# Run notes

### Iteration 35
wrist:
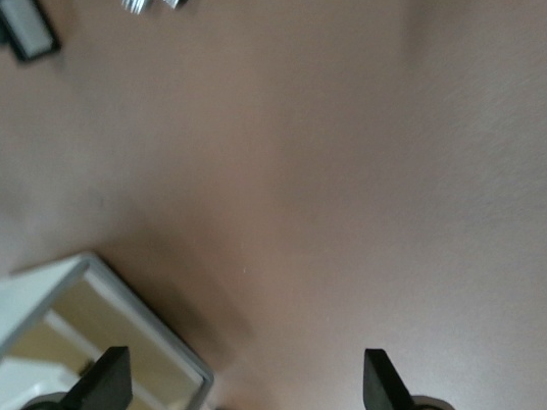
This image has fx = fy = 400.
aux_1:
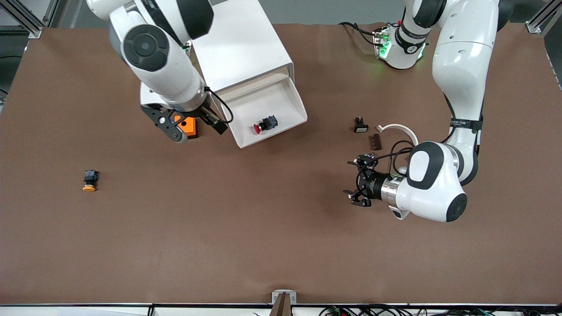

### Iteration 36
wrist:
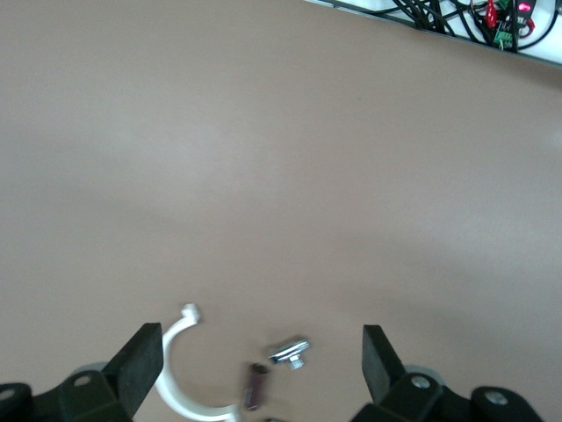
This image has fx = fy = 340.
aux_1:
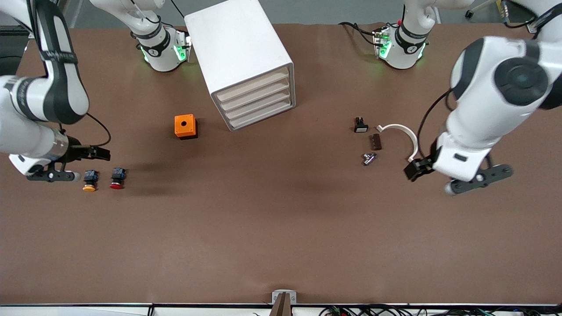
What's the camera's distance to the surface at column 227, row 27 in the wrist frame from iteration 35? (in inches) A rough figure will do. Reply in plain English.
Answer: 10in from the camera.
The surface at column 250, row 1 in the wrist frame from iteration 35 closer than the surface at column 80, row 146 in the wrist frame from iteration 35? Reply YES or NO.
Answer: YES
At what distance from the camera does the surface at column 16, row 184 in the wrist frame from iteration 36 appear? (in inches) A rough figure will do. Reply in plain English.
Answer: It's 21in away.
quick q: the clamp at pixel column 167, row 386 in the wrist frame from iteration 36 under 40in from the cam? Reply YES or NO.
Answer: YES
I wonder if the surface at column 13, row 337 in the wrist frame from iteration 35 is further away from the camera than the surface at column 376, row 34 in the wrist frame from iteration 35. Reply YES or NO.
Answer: YES
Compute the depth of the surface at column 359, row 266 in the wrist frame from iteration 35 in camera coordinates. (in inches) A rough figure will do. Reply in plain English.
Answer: Approximately 13in.
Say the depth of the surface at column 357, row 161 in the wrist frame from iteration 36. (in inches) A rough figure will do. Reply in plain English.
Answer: 20in or so.
